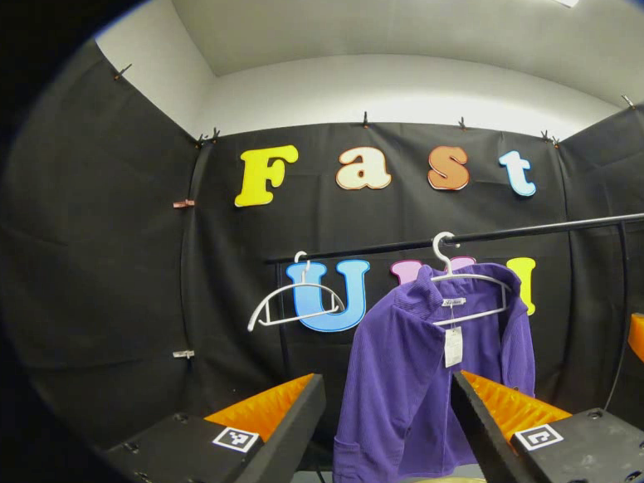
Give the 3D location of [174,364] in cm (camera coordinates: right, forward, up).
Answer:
(-67.4, 90.0, -56.4)

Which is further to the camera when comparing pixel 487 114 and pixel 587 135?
pixel 487 114

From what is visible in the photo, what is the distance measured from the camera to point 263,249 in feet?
3.63

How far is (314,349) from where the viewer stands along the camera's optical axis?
3.299ft

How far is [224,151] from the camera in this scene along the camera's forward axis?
122.7 cm

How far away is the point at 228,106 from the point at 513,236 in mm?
2040

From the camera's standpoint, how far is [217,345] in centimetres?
105.9

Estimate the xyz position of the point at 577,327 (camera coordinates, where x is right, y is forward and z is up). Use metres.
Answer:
(1.158, 0.742, -0.463)

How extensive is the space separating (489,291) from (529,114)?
1758 mm

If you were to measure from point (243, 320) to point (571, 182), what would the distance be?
1.75 meters

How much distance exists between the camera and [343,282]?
1024 mm

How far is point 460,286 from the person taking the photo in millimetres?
475

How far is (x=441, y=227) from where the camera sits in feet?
3.34

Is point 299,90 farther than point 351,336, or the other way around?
point 299,90

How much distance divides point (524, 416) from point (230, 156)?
1.39 meters

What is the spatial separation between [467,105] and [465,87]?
227 mm

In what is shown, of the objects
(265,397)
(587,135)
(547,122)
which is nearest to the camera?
(265,397)

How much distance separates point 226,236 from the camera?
1140 mm

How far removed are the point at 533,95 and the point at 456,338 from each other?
2.16 metres

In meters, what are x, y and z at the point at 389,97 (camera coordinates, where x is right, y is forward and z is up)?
(0.371, 1.442, 1.062)

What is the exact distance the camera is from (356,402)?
41.7 centimetres

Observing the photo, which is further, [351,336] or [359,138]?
[359,138]

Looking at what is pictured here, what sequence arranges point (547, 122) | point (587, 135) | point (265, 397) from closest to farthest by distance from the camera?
1. point (265, 397)
2. point (587, 135)
3. point (547, 122)
